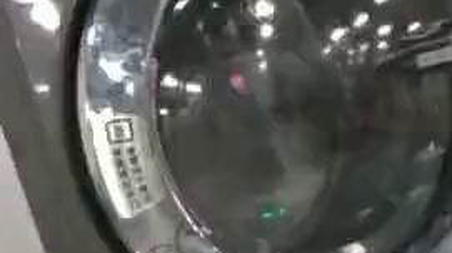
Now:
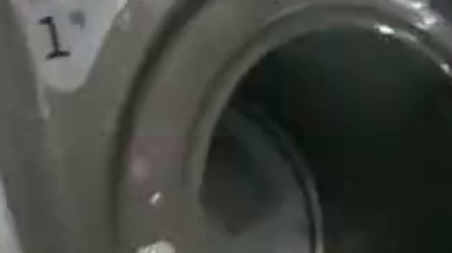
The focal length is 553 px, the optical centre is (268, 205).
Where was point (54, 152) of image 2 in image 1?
[20, 53]
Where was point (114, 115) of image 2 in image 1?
[66, 22]
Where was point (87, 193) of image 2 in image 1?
[48, 86]
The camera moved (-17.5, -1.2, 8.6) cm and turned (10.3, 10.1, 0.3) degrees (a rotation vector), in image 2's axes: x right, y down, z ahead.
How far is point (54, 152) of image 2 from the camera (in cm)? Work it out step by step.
Match in image 1: (20, 53)
Lens distortion: small
With the camera's turn undone = (20, 53) rotated by (-10.3, -10.1, -0.3) degrees = (-98, 148)
Disparity in x = -98 - 54 = -152 px
Pixels from centre = -98 - 268 = -366 px
Depth = (focal length · move right - pixels from centre · move ahead) / disparity = (553 · (-17.5) - (-366) · 8.6) / (-152) = (-9677.5 - (-3147.6)) / (-152) = -6529.9 / (-152) = 43.0 cm
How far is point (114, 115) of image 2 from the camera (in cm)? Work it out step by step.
Match in image 1: (66, 22)
Lens distortion: small
With the camera's turn undone = (66, 22) rotated by (-10.3, -10.1, -0.3) degrees = (-42, 118)
Disparity in x = -42 - 114 = -156 px
Pixels from centre = -42 - 268 = -310 px
Depth = (focal length · move right - pixels from centre · move ahead) / disparity = (553 · (-17.5) - (-310) · 8.6) / (-156) = (-9677.5 - (-2666)) / (-156) = -7011.5 / (-156) = 44.9 cm
